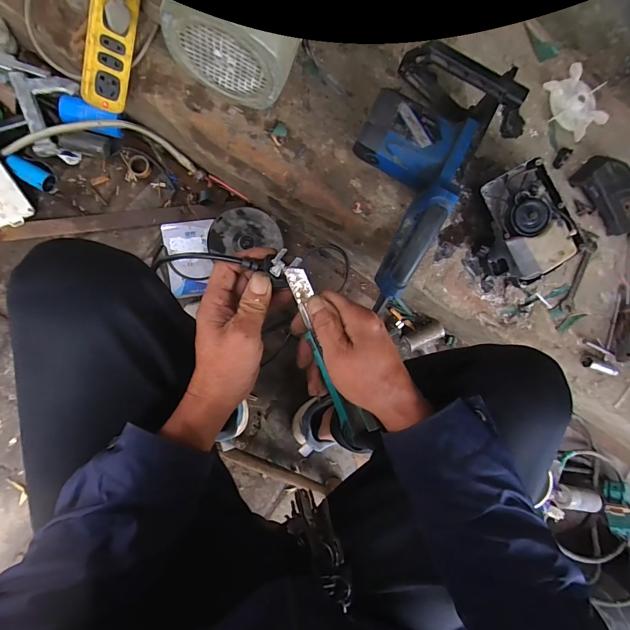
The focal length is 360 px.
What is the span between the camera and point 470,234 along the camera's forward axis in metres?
0.671

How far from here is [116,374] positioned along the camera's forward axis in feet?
0.950

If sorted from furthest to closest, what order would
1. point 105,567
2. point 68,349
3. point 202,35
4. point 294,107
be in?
point 294,107, point 202,35, point 68,349, point 105,567

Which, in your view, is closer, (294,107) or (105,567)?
(105,567)

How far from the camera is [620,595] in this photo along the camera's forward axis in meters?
0.731

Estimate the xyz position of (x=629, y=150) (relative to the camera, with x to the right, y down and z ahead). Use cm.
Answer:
(68.8, -36.0, 78.1)

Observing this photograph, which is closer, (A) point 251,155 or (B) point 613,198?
(A) point 251,155

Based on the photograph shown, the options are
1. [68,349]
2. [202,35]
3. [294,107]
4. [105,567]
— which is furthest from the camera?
[294,107]

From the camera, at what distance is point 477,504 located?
276 millimetres

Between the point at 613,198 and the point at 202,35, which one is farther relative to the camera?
the point at 613,198

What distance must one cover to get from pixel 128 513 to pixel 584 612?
345mm

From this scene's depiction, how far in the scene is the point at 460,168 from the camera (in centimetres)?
54.0

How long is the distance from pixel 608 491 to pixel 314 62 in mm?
1140

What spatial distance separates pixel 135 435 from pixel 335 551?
0.248 metres

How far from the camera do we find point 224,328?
307 millimetres

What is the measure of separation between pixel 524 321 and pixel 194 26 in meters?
0.709

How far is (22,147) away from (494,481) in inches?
35.12

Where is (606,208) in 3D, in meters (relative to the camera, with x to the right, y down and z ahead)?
(0.574, -0.211, 0.704)

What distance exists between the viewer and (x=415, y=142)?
0.541m

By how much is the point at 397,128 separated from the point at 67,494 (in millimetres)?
589

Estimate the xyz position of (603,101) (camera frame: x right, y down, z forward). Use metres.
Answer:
(0.588, -0.434, 0.727)

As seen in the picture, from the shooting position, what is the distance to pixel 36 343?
0.917 feet

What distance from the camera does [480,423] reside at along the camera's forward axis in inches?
12.08
